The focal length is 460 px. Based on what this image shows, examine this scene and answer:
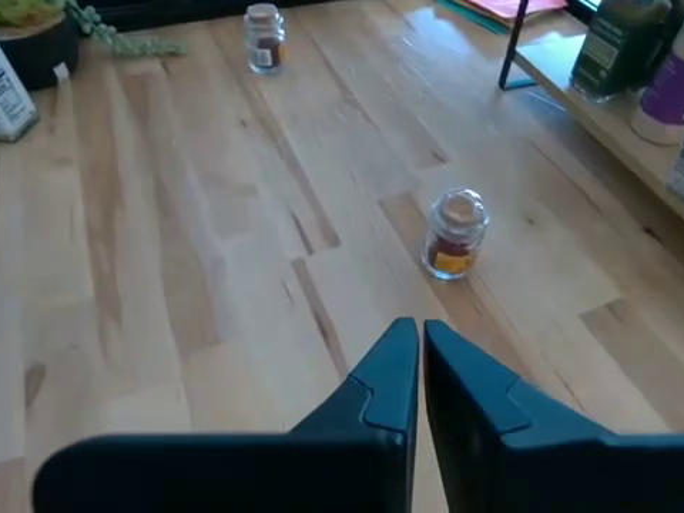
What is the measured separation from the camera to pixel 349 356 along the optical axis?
0.30 metres

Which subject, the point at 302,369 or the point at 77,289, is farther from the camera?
the point at 77,289

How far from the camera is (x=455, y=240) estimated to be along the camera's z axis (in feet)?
1.01

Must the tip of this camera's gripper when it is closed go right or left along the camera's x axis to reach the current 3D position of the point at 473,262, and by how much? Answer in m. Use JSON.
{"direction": "right", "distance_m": 0.079}

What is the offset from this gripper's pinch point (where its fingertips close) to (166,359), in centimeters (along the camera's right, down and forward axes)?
(-13.1, 4.7, 19.6)

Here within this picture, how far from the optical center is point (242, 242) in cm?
36.4

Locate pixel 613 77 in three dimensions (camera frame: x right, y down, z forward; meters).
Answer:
(0.237, -0.157, 0.385)

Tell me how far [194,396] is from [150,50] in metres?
0.42

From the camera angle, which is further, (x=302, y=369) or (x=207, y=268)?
(x=207, y=268)

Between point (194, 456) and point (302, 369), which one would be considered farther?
point (302, 369)

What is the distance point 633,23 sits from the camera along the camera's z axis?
349 mm

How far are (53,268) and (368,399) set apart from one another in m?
0.35

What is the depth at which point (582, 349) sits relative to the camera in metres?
0.30

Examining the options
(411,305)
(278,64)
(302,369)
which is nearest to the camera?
(302,369)

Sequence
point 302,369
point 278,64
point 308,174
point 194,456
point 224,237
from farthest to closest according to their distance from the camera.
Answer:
point 278,64 > point 308,174 > point 224,237 > point 302,369 > point 194,456

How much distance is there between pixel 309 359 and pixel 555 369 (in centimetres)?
16.2

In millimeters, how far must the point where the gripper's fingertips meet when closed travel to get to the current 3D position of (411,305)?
223

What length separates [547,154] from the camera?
0.43 meters

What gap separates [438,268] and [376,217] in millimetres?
73

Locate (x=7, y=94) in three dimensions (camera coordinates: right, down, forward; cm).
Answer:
(-28.5, -13.8, 41.6)

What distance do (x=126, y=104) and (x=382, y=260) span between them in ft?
1.03

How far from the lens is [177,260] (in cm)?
35.4

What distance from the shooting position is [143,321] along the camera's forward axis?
1.056 ft

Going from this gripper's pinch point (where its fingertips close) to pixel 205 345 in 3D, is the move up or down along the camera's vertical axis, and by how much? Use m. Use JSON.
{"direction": "down", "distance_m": 0.039}

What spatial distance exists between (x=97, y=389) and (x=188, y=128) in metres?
0.26

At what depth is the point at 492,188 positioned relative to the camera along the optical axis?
0.40 meters

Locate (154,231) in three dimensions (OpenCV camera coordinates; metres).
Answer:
(-0.145, -0.019, 0.372)
